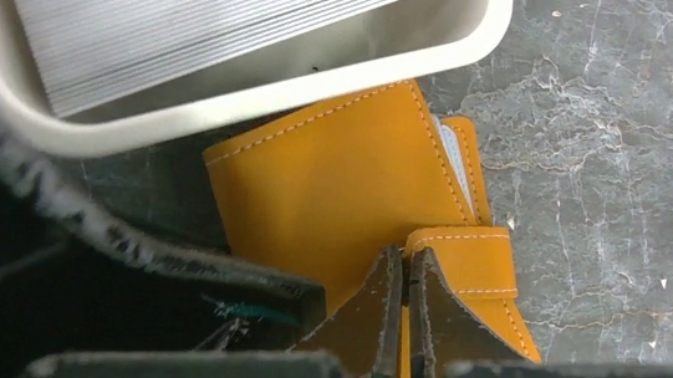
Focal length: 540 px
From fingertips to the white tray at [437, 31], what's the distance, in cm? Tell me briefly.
Distance is 6.2 cm.
